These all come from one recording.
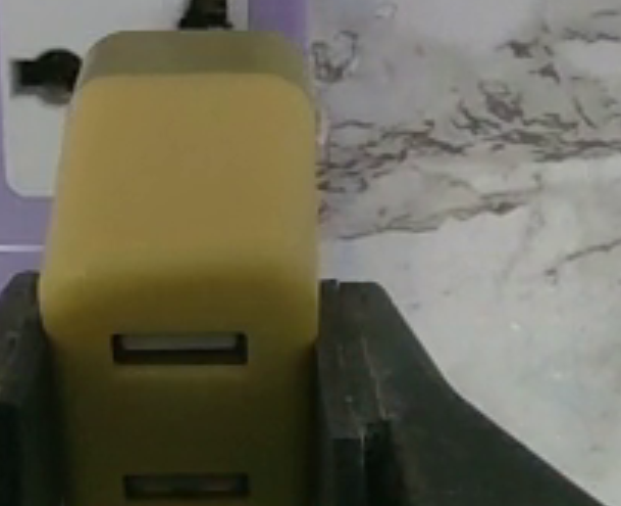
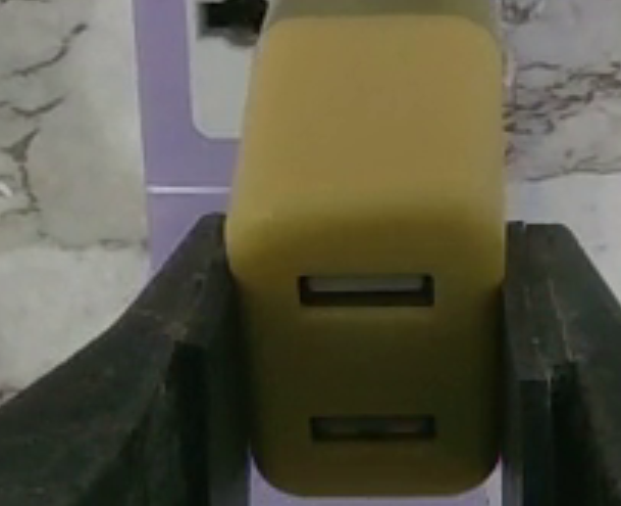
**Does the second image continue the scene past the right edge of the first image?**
No.

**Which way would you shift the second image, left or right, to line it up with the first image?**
Left.

